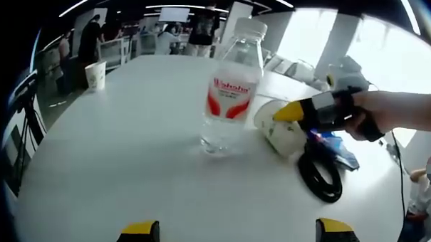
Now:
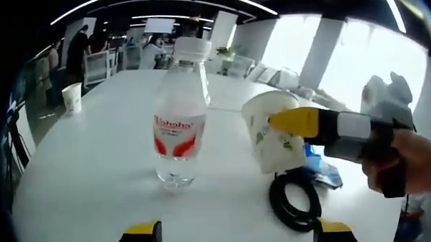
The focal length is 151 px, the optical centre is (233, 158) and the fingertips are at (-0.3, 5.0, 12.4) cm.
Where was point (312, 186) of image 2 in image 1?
[334, 165]
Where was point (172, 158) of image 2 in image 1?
[224, 120]
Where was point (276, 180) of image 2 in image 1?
[306, 153]
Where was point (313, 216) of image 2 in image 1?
[337, 190]
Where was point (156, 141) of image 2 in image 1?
[210, 103]
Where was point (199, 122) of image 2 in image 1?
[253, 89]
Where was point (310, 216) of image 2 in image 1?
[336, 189]
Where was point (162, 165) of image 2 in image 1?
[210, 128]
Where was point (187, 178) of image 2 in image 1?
[229, 144]
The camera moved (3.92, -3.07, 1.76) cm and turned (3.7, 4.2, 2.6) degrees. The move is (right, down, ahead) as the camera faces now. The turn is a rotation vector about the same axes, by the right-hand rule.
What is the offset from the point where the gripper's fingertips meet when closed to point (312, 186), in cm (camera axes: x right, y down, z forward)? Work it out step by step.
In image 1: (334, 165)
Lens distortion: too large to triangulate
Depth ≈ 25.5 cm
Right of the camera ≈ 15.0 cm
Down from the camera ≈ 5.4 cm
Offset = (right, down, depth) - fingertips = (15.0, 5.4, 25.5) - (-0.3, 5.0, 12.4) = (15.3, 0.4, 13.1) cm
Would closing now pinch that exact spot? no
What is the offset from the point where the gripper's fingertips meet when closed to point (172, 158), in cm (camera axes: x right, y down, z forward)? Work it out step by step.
In image 1: (224, 120)
Lens distortion: too large to triangulate
Depth ≈ 14.7 cm
Right of the camera ≈ -6.3 cm
Down from the camera ≈ 0.0 cm
Offset = (right, down, depth) - fingertips = (-6.3, 0.0, 14.7) - (-0.3, 5.0, 12.4) = (-6.0, -5.0, 2.3) cm
Would closing now pinch that exact spot? no
